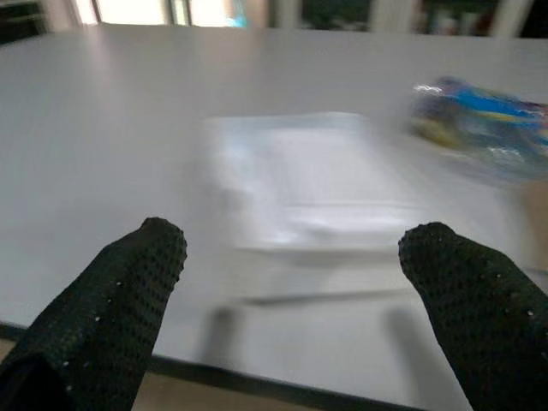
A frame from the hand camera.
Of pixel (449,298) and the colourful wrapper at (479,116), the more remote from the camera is the colourful wrapper at (479,116).
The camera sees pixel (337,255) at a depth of 0.150 metres.
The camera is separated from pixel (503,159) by 0.254 metres.
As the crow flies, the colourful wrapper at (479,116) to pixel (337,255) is 0.198 metres.
